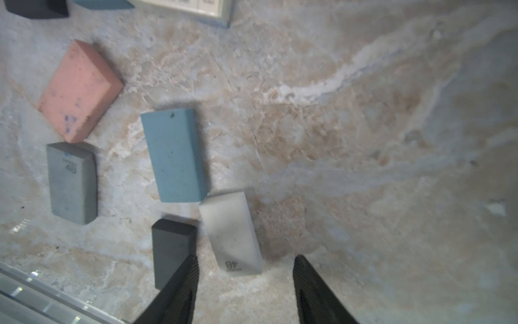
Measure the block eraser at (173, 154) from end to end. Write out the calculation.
True size ≈ 4.4 cm
Edges: (166, 110), (182, 202)
Apparent size = √((182 - 166)² + (202 - 110)²) = 93 px
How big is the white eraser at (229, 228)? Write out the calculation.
True size ≈ 4.6 cm
Edges: (220, 195), (242, 275)
Apparent size = √((242 - 220)² + (275 - 195)²) = 83 px
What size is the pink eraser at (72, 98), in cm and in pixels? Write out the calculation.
True size ≈ 4.5 cm
Edges: (53, 126), (102, 58)
Apparent size = √((102 - 53)² + (126 - 58)²) = 84 px
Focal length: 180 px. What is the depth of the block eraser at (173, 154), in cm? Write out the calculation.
Depth = focal length · true size / apparent size = 180 · 4.4 / 93 = 8.5 cm
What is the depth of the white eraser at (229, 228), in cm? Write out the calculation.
Depth = focal length · true size / apparent size = 180 · 4.6 / 83 = 10.0 cm
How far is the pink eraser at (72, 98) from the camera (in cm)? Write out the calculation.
Depth = focal length · true size / apparent size = 180 · 4.5 / 84 = 9.6 cm
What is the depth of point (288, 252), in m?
0.104
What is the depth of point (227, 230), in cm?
9.8
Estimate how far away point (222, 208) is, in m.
0.095
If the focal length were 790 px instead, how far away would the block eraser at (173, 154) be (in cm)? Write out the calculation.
Depth = focal length · true size / apparent size = 790 · 4.4 / 93 = 37.4 cm
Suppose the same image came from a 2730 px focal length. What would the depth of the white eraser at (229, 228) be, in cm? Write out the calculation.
Depth = focal length · true size / apparent size = 2730 · 4.6 / 83 = 151.3 cm
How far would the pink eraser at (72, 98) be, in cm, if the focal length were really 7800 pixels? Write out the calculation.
Depth = focal length · true size / apparent size = 7800 · 4.5 / 84 = 417.9 cm
